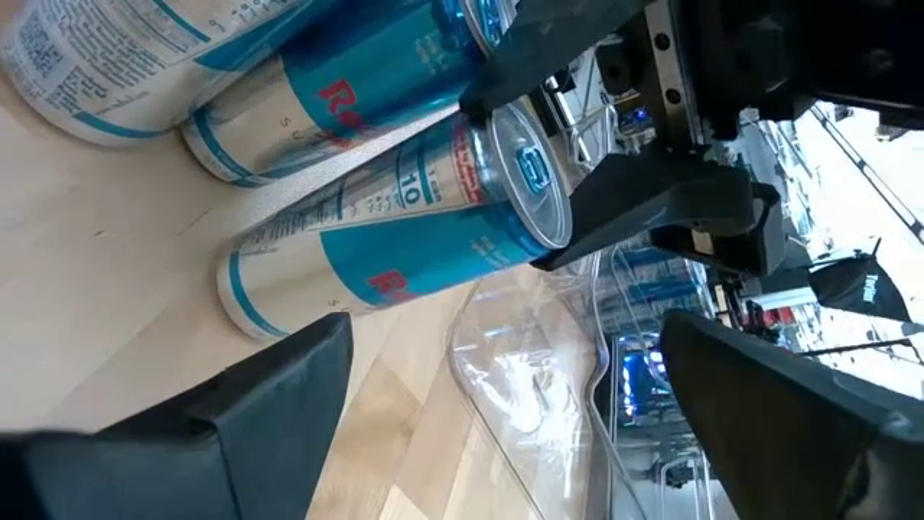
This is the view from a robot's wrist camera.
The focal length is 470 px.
Q: If you want to line up with the soda can at pixel x=451, y=210, is it a left or a right move?
A: It's left for the soda can at pixel x=451, y=210.
Q: Tell me whether the jaws would still fall short of the soda can at pixel x=451, y=210 once pushed 90 millimeters along their axis.
A: nope
Q: What is the up/down distance the TCP must travel in the tool frame to align with the soda can at pixel x=451, y=210?
A: Offset is 21 millimeters up.
